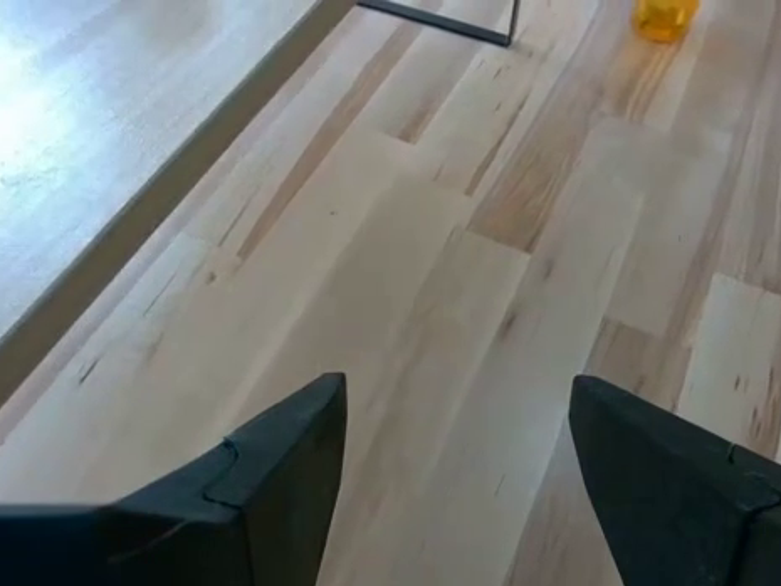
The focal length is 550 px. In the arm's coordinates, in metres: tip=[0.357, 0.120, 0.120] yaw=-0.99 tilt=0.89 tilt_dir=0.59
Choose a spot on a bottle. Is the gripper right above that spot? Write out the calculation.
Bottle: at (657, 26)
Going straight down, the gripper lands at: (454, 520)
Error right in the image ≈ 0.149 m
Error up in the image ≈ 0.311 m
Image right, in the arm's axes = (cos(yaw), sin(yaw)) = (cos(-0.99), sin(-0.99)) = (0.549, -0.836)
Image up, in the arm's axes = (-sin(yaw), cos(yaw)) = (0.836, 0.549)
Move = error right × image right + error up × image up = 0.149 × (0.549, -0.836) + 0.311 × (0.836, 0.549) = (0.342, 0.046) m
Goal = tip + move = (0.357, 0.120) + (0.342, 0.046) = (0.699, 0.166) m
Length of the move = √(0.342² + 0.046²) = 0.345 m
Lined up (within 0.02 m)? 0.345 ≥ 0.02, so no
